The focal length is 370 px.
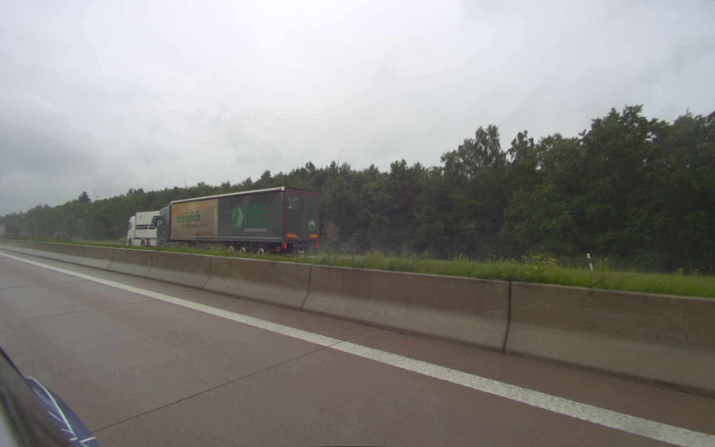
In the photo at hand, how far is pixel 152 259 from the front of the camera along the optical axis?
11191 mm

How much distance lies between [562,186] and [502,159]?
11803 mm

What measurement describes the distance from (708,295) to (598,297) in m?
0.86

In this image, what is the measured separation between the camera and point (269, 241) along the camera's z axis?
20.8 metres

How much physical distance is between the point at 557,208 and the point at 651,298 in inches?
1634

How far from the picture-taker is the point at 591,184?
3880cm

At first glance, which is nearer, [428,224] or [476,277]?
[476,277]

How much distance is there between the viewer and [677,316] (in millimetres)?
3465

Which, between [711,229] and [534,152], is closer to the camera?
[711,229]

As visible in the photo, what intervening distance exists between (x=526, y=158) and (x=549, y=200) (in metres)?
12.2

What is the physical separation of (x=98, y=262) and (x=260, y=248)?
7.68 metres

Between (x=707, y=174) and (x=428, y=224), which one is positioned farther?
(x=428, y=224)

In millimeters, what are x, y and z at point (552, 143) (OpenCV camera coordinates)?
(28253, -10741, 52271)

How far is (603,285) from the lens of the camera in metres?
3.98

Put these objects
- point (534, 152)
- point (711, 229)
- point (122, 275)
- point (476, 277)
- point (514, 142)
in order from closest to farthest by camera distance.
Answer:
1. point (476, 277)
2. point (122, 275)
3. point (711, 229)
4. point (534, 152)
5. point (514, 142)

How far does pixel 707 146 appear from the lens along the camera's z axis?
3212 centimetres

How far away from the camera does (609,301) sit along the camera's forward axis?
380 cm

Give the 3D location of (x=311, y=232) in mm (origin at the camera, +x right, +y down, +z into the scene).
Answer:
(-1978, 513, 18369)

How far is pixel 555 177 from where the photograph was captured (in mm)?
41812

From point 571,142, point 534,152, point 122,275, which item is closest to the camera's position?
point 122,275

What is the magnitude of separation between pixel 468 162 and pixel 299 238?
138ft

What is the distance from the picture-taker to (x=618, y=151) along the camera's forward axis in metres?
36.9

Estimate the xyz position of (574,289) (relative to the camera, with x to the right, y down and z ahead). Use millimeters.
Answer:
(2435, 712, 4070)
